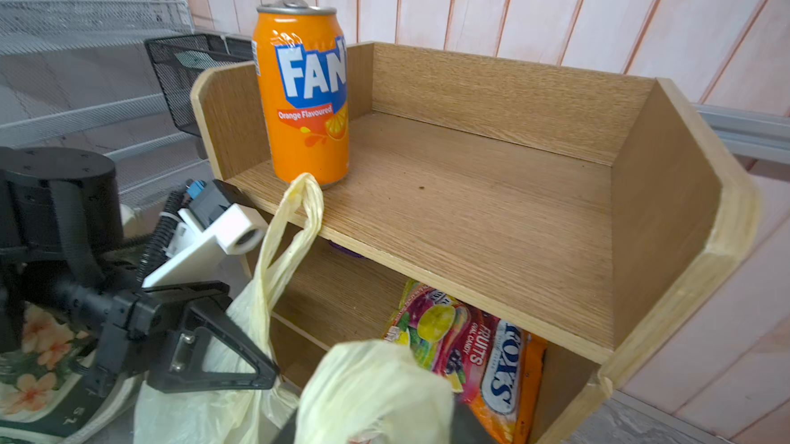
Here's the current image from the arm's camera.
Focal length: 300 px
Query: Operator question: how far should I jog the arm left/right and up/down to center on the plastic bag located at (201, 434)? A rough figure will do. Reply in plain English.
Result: 121 millimeters to the left and 114 millimeters down, then it's aligned.
